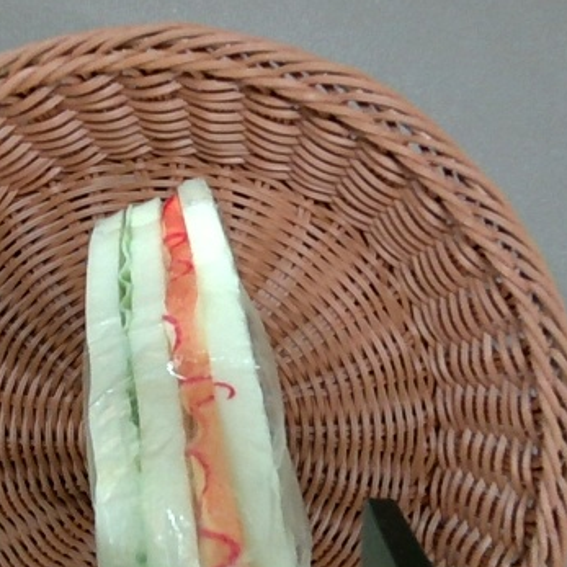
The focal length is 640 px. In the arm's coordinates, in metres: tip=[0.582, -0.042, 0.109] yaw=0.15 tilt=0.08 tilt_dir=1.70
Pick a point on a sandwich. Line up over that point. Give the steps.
Sandwich: at (187, 437)
Where the gripper would land: (181, 508)
Error right in the image ≈ 0.002 m
Error up in the image ≈ 0.019 m
Image right, in the arm's axes = (cos(yaw), sin(yaw)) = (cos(0.15), sin(0.15)) = (0.989, 0.149)
Image up, in the arm's axes = (-sin(yaw), cos(yaw)) = (-0.149, 0.989)
Move = error right × image right + error up × image up = 0.002 × (0.989, 0.149) + 0.019 × (-0.149, 0.989) = (-0.001, 0.019) m
Target = tip + move = (0.582, -0.042) + (-0.001, 0.019) = (0.581, -0.023) m
Distance to move = √((-0.001)² + 0.019²) = 0.019 m
Lined up before the move (within 0.02 m)? 0.019 < 0.02, so yes
